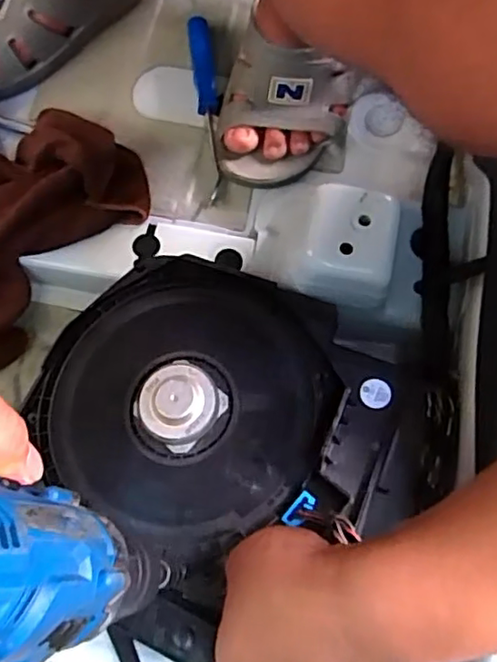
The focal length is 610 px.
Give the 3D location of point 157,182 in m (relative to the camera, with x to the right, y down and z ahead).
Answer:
(-0.088, -0.144, 0.581)

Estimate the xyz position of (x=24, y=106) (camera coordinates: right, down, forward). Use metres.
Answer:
(-0.226, -0.226, 0.601)

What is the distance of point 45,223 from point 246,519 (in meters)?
0.292

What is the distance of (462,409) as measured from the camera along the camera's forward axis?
1.455 feet

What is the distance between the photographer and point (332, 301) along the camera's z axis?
0.462 metres

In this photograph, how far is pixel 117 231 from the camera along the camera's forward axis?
528 mm

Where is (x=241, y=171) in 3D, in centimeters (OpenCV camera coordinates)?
(-0.7, -15.1, 56.9)

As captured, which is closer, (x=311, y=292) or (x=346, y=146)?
(x=311, y=292)

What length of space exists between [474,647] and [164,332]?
310 mm

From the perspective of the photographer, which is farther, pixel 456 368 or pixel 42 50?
pixel 42 50

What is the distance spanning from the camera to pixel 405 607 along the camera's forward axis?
23.3 centimetres

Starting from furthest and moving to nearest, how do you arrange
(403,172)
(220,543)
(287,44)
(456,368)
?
(403,172)
(287,44)
(456,368)
(220,543)

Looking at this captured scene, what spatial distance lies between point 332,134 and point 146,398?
0.311 metres

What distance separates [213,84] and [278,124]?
8.7cm

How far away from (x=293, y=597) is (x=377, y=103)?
0.503 metres

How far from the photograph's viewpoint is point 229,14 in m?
0.632

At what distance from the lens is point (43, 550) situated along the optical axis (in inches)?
7.84

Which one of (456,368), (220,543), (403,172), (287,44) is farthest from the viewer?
(403,172)

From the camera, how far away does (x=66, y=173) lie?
0.504 meters

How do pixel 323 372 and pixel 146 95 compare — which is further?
pixel 146 95

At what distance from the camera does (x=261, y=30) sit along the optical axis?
0.525 m

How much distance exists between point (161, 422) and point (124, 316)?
0.324 feet

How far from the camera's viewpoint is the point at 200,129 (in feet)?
1.965
